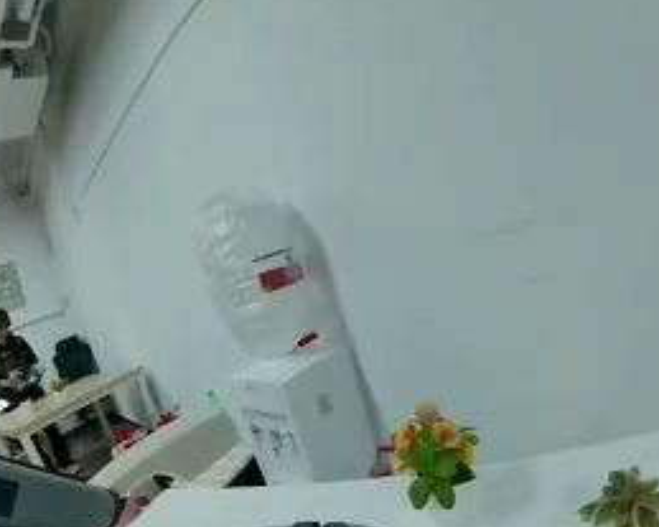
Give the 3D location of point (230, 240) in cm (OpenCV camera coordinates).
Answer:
(-27.0, -6.6, 104.1)

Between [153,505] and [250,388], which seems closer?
[153,505]

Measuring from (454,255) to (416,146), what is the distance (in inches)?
10.41

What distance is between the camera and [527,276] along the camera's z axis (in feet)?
2.481

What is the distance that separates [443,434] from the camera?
0.390m

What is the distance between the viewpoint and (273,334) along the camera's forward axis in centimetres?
106.7

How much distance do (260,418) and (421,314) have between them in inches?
21.72

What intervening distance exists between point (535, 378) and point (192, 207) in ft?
4.638

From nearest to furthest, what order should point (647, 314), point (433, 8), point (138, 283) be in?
point (647, 314), point (433, 8), point (138, 283)

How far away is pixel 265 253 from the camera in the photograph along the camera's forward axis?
41.25 inches

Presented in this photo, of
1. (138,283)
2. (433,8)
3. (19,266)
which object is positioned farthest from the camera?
(19,266)

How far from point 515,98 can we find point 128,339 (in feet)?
9.598

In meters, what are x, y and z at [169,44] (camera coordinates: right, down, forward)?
(-0.642, -0.916, 1.459)

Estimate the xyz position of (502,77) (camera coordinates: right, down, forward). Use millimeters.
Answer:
(337, -377, 715)

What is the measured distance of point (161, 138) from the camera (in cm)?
165.5

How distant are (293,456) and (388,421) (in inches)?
12.17

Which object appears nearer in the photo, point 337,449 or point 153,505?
point 153,505

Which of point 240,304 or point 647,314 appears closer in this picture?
point 647,314

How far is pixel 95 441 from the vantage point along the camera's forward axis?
3.152 meters

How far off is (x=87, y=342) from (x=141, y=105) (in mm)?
3377

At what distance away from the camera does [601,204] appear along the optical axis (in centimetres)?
63.7

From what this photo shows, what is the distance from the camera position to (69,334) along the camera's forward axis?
421.4cm

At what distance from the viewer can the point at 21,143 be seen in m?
3.293
